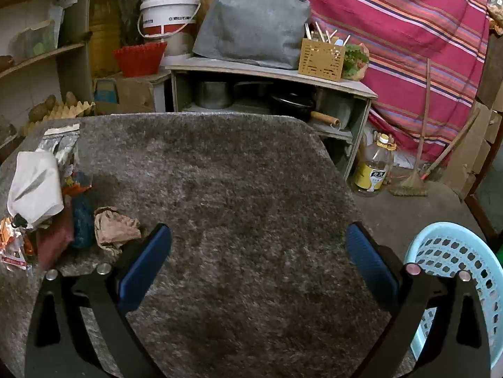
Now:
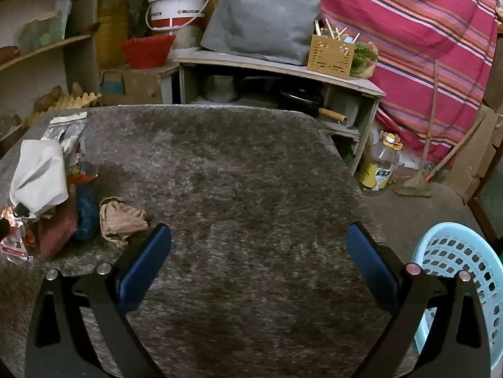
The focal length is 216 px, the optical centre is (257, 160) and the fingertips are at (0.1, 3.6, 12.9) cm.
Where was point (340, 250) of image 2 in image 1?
[331, 254]
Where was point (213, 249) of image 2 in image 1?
[205, 256]
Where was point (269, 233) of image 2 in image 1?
[260, 239]
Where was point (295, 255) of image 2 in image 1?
[285, 260]
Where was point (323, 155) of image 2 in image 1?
[314, 160]
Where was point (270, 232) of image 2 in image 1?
[261, 238]
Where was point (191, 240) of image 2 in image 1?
[184, 248]
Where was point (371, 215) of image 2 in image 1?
[362, 219]
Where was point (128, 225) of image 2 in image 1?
[122, 234]
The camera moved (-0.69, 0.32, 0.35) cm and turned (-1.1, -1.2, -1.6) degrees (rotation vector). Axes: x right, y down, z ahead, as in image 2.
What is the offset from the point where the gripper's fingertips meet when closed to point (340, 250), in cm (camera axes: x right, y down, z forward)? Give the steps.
Match in image 1: (331, 254)
Lens distortion: too large to triangulate
Depth ≈ 18.8 cm
Right of the camera ≈ 8.2 cm
Down from the camera ≈ 8.8 cm
From the fingertips = (right, down, depth) - fingertips = (8.2, 8.8, 18.8) - (0.1, 3.6, 12.9) = (8.1, 5.2, 5.9) cm
If I closed now, would that point be between the fingertips? no
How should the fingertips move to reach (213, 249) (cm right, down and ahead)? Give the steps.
Match in image 1: (205, 256)
Lens distortion: too large to triangulate
Depth ≈ 18.3 cm
Right of the camera ≈ -4.0 cm
Down from the camera ≈ 8.1 cm
From the fingertips = (right, down, depth) - fingertips = (-4.0, 8.1, 18.3) - (0.1, 3.6, 12.9) = (-4.1, 4.5, 5.4) cm
If I closed now, would that point be between the fingertips? no
